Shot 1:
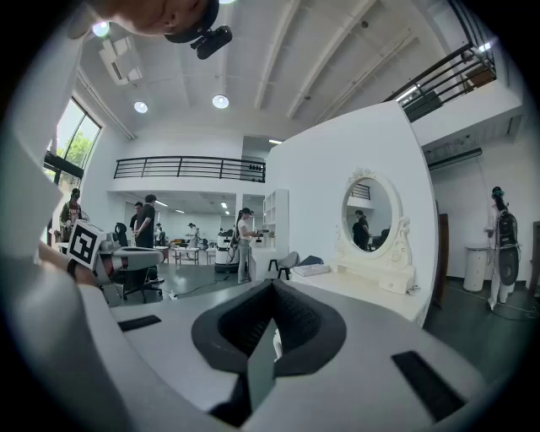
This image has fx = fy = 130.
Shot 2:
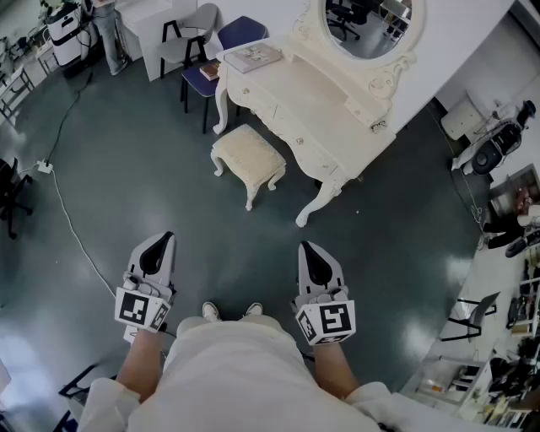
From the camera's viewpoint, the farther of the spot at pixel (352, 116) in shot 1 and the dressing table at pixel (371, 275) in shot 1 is the spot at pixel (352, 116) in shot 1.
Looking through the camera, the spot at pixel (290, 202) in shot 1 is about 228 centimetres away.
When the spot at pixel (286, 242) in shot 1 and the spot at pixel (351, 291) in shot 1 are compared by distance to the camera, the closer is the spot at pixel (351, 291) in shot 1.
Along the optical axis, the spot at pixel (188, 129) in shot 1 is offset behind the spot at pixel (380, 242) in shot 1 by 324 centimetres.
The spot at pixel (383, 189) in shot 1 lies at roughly 73 centimetres from the camera.
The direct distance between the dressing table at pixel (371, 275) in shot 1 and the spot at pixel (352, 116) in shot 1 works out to 139 centimetres.
